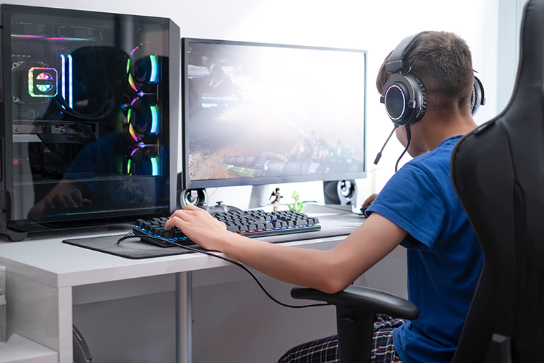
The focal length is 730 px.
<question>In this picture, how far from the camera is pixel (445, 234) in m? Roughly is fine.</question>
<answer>Approx. 1.3 meters</answer>
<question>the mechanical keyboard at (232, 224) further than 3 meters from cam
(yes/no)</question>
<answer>No</answer>
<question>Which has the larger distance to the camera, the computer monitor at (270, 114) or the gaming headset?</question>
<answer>The computer monitor</answer>
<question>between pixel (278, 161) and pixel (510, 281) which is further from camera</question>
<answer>Pixel (278, 161)</answer>
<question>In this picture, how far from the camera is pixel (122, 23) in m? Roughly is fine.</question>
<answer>Approx. 1.8 meters</answer>
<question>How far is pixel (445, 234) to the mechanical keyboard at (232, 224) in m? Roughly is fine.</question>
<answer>Approx. 0.5 meters</answer>
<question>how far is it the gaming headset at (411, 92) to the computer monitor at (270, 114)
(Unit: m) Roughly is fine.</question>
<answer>Approx. 0.7 meters</answer>
